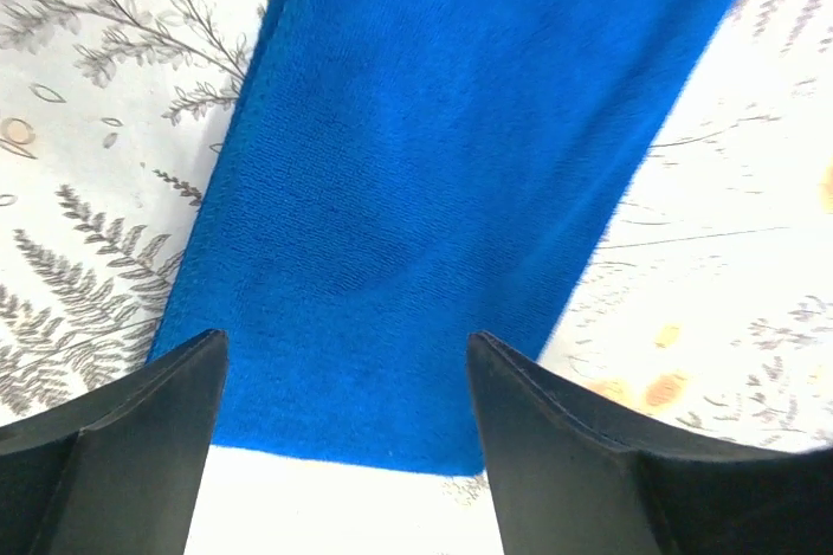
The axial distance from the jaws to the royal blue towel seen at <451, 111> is 7.6 cm.
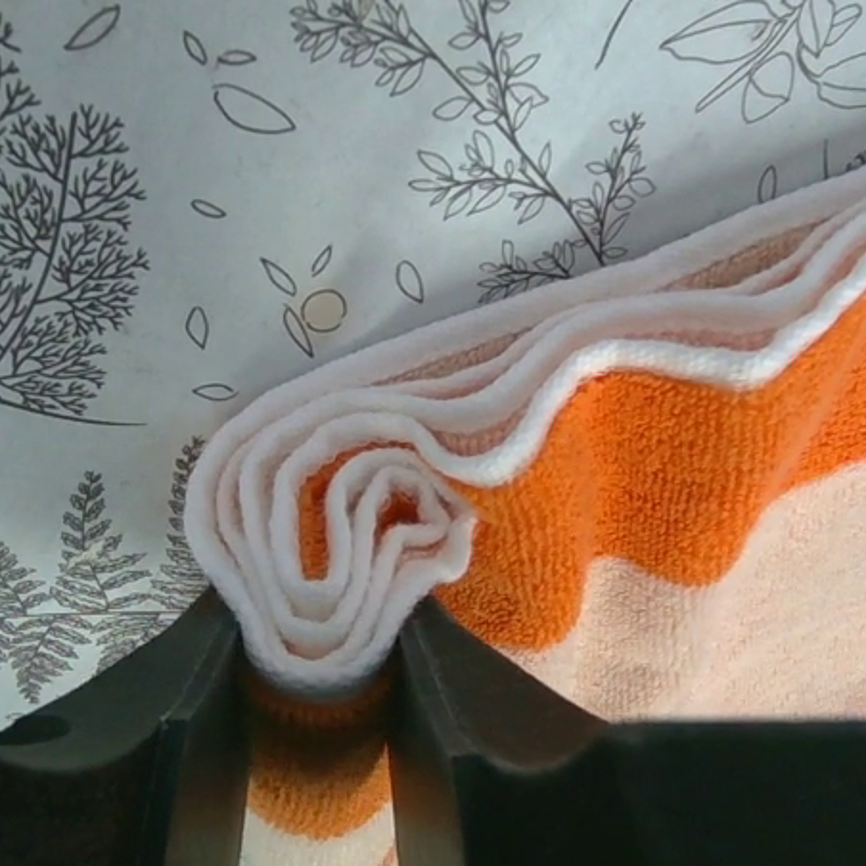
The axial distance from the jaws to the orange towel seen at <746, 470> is 0.7 cm.
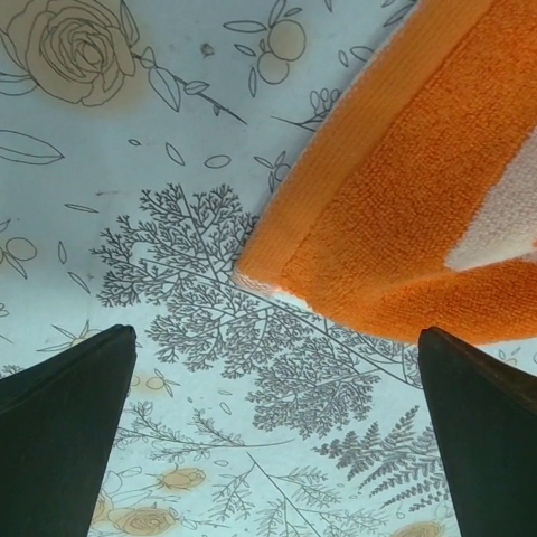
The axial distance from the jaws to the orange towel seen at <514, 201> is 2.5 cm.
